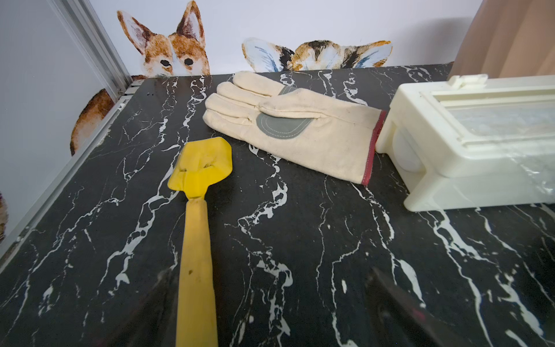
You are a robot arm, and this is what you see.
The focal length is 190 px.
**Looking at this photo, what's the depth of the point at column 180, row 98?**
12.7 inches

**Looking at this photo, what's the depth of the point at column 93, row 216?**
7.6 inches

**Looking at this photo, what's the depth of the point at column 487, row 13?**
9.1 inches

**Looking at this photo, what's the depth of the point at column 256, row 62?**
15.4 inches

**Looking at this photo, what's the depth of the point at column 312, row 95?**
11.1 inches

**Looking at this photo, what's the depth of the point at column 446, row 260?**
6.2 inches

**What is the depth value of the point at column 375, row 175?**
8.4 inches

